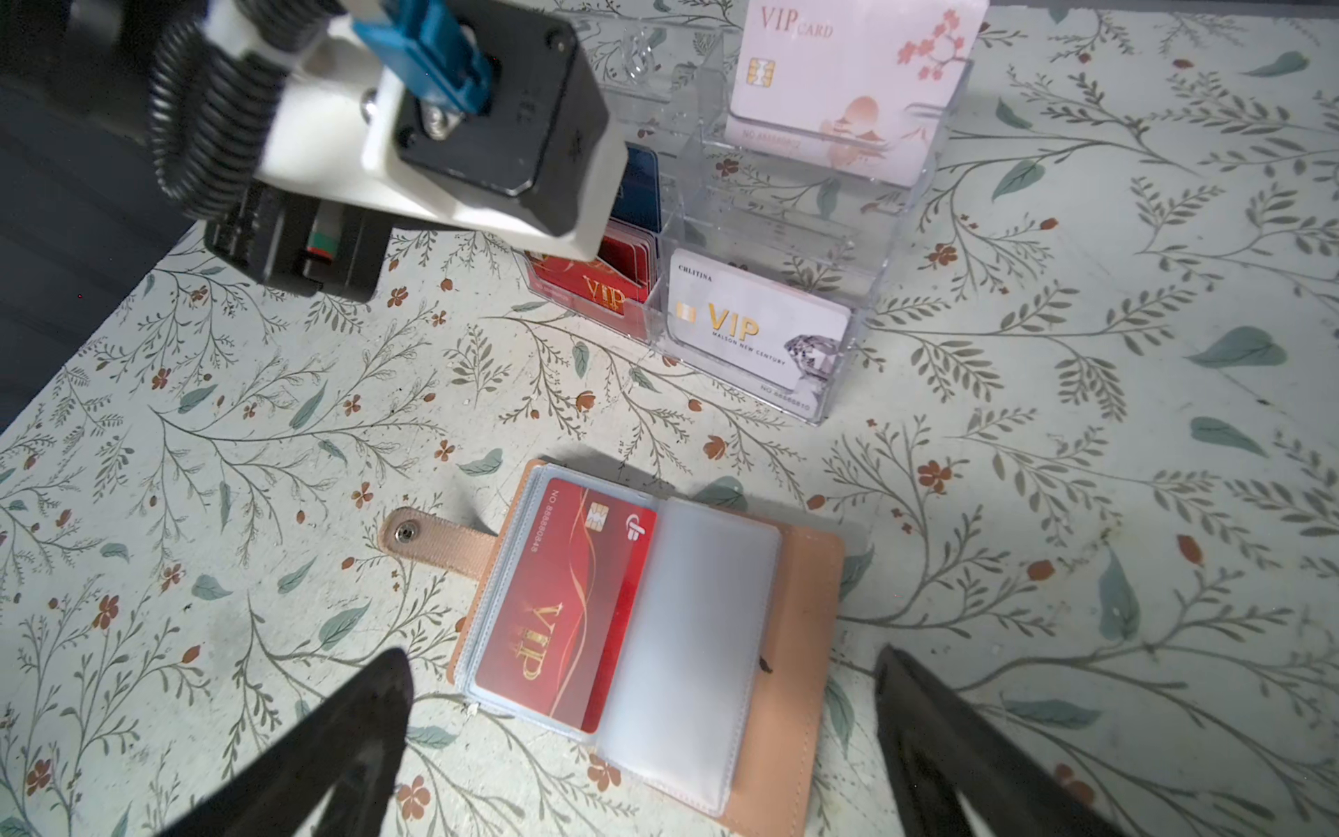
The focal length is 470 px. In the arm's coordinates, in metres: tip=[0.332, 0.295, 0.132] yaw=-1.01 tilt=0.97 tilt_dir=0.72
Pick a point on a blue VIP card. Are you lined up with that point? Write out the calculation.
Blue VIP card: pixel (644, 199)
Spot straight below the gripper: (699, 672)
Error right in the picture ≈ -0.010 m
Error up in the picture ≈ 0.198 m
Picture right, in the arm's axes = (cos(yaw), sin(yaw)) = (cos(-1.01), sin(-1.01)) = (0.532, -0.847)
Picture up, in the arm's axes = (-sin(yaw), cos(yaw)) = (0.847, 0.532)
Move = error right × picture right + error up × picture up = -0.010 × (0.532, -0.847) + 0.198 × (0.847, 0.532) = (0.162, 0.114) m
Goal = tip + move = (0.332, 0.295) + (0.162, 0.114) = (0.494, 0.409) m
Length of the move = √(0.162² + 0.114²) = 0.198 m
Lined up (within 0.02 m)? 0.198 ≥ 0.02, so no
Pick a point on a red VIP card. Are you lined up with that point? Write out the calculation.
Red VIP card: pixel (555, 640)
Spot straight below the gripper: (699, 672)
Error right in the picture ≈ -0.060 m
Error up in the picture ≈ 0.012 m
Picture right, in the arm's axes = (cos(yaw), sin(yaw)) = (cos(-1.01), sin(-1.01)) = (0.532, -0.847)
Picture up, in the arm's axes = (-sin(yaw), cos(yaw)) = (0.847, 0.532)
Move = error right × picture right + error up × picture up = -0.060 × (0.532, -0.847) + 0.012 × (0.847, 0.532) = (-0.022, 0.057) m
Goal = tip + move = (0.332, 0.295) + (-0.022, 0.057) = (0.310, 0.352) m
Length of the move = √((-0.022)² + 0.057²) = 0.061 m
Lined up (within 0.02 m)? 0.061 ≥ 0.02, so no
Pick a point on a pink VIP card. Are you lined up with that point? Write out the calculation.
Pink VIP card: pixel (848, 74)
Spot straight below the gripper: (699, 672)
Error right in the picture ≈ 0.081 m
Error up in the picture ≈ 0.190 m
Picture right, in the arm's axes = (cos(yaw), sin(yaw)) = (cos(-1.01), sin(-1.01)) = (0.532, -0.847)
Picture up, in the arm's axes = (-sin(yaw), cos(yaw)) = (0.847, 0.532)
Move = error right × picture right + error up × picture up = 0.081 × (0.532, -0.847) + 0.190 × (0.847, 0.532) = (0.204, 0.032) m
Goal = tip + move = (0.332, 0.295) + (0.204, 0.032) = (0.536, 0.327) m
Length of the move = √(0.204² + 0.032²) = 0.206 m
Lined up (within 0.02 m)? 0.206 ≥ 0.02, so no
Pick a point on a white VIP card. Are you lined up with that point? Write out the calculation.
White VIP card: pixel (774, 329)
Spot straight below the gripper: (699, 672)
Error right in the picture ≈ 0.044 m
Error up in the picture ≈ 0.129 m
Picture right, in the arm's axes = (cos(yaw), sin(yaw)) = (cos(-1.01), sin(-1.01)) = (0.532, -0.847)
Picture up, in the arm's axes = (-sin(yaw), cos(yaw)) = (0.847, 0.532)
Move = error right × picture right + error up × picture up = 0.044 × (0.532, -0.847) + 0.129 × (0.847, 0.532) = (0.133, 0.031) m
Goal = tip + move = (0.332, 0.295) + (0.133, 0.031) = (0.465, 0.326) m
Length of the move = √(0.133² + 0.031²) = 0.137 m
Lined up (within 0.02 m)? 0.137 ≥ 0.02, so no
